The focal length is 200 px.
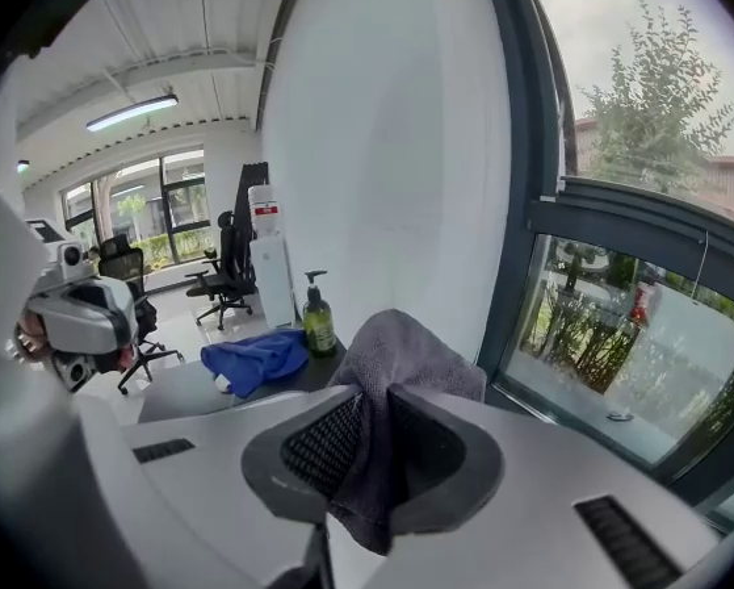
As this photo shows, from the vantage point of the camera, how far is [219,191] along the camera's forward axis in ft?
9.244

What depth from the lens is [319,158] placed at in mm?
601

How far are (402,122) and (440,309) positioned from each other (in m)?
0.327

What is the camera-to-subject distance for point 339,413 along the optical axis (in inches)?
3.33

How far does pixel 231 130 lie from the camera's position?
2.499 metres

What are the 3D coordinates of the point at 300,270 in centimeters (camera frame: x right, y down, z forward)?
(-47.0, -16.9, 134.9)

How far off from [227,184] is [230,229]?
1.932 m

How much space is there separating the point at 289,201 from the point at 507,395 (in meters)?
1.538

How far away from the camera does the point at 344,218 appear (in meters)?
0.530

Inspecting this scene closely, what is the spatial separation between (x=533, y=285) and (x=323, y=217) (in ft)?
2.334

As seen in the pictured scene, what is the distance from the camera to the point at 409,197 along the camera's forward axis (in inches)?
11.83

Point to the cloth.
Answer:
(403,343)

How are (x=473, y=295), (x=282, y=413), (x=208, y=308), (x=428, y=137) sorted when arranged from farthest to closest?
(x=208, y=308), (x=473, y=295), (x=428, y=137), (x=282, y=413)

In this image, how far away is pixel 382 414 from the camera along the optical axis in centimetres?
10.1

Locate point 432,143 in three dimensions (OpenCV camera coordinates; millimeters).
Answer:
(91, -213, 230)

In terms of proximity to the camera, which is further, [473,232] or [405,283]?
[405,283]

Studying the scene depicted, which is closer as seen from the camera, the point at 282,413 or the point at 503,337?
the point at 282,413

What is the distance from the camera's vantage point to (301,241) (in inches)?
43.03
